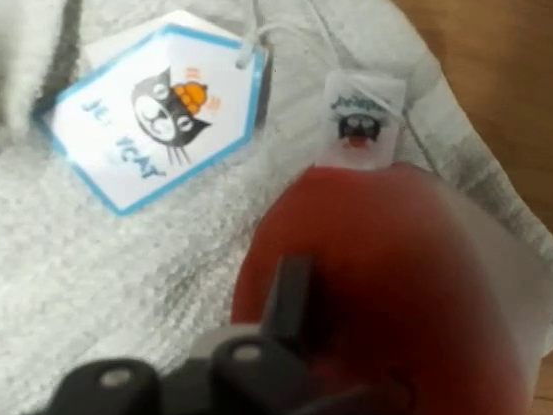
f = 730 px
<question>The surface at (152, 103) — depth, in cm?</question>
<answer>17.8</answer>
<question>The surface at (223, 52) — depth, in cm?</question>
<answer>17.6</answer>
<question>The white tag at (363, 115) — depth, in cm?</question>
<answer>18.1</answer>
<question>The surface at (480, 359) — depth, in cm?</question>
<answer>14.9</answer>
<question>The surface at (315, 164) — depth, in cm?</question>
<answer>18.8</answer>
